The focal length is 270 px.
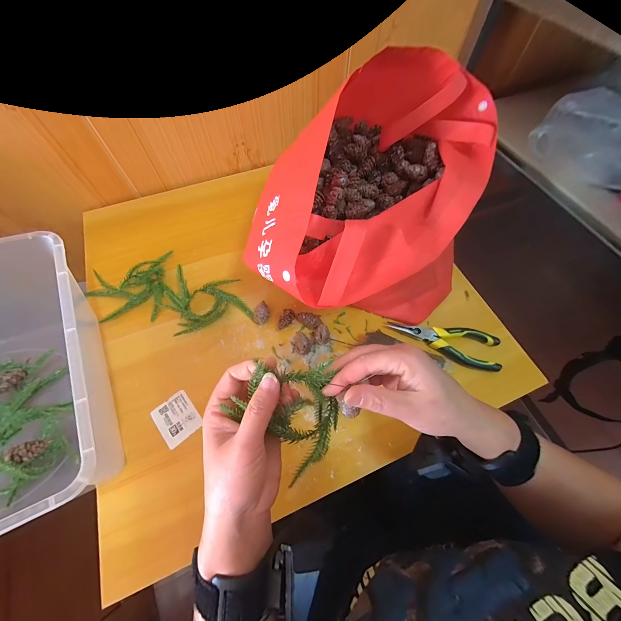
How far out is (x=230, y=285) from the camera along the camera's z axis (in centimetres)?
44.0

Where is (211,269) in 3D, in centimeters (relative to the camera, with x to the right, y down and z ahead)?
(-17.0, -7.1, 46.6)

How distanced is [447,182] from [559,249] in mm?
393

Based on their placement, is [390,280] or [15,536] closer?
[390,280]

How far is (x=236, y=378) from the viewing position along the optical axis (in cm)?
21.8

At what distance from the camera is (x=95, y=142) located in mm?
448

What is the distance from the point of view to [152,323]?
0.418 meters

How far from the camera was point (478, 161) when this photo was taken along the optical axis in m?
0.379

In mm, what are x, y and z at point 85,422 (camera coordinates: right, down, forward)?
(-191, 95, 230)

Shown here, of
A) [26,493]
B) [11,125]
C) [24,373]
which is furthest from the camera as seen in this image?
[11,125]

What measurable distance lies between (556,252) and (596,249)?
0.334ft

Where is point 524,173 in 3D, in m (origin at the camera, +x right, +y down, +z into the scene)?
(0.420, -0.268, 0.531)

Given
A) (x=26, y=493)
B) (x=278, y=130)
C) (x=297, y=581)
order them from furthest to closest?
(x=278, y=130), (x=26, y=493), (x=297, y=581)

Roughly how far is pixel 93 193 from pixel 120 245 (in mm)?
127

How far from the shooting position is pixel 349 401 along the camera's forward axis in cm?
20.3

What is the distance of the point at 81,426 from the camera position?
22.8 centimetres

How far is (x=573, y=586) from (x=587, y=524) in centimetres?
12.0

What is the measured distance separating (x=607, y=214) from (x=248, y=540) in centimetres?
68.7

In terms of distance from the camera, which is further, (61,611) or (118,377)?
(61,611)

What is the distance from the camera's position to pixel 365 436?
13.64 inches

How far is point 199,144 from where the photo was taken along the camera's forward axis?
1.686 feet

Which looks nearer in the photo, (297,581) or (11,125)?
(297,581)

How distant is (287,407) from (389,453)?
202 millimetres
